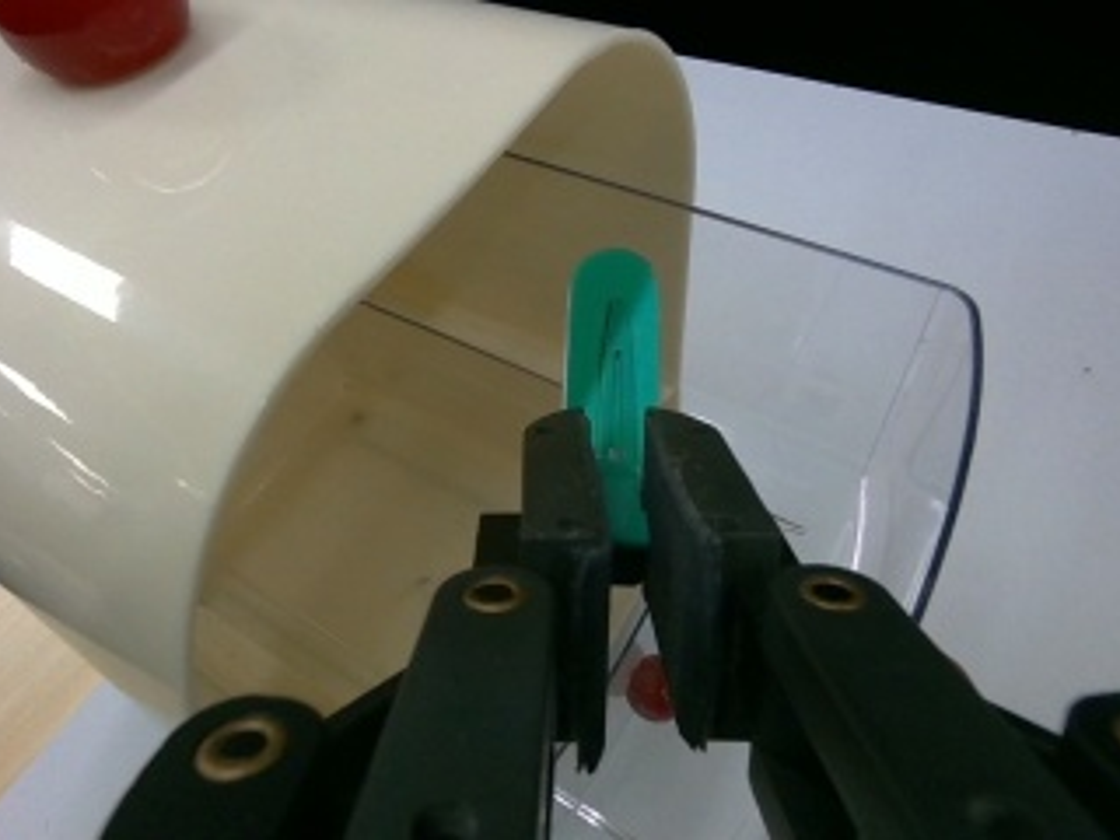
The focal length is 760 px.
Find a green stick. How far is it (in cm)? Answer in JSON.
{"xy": [617, 351], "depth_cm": 12.2}
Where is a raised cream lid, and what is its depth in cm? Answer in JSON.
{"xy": [250, 313], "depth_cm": 7.7}
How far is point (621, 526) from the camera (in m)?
0.10
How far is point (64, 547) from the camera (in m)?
0.09
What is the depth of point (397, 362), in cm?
29.3
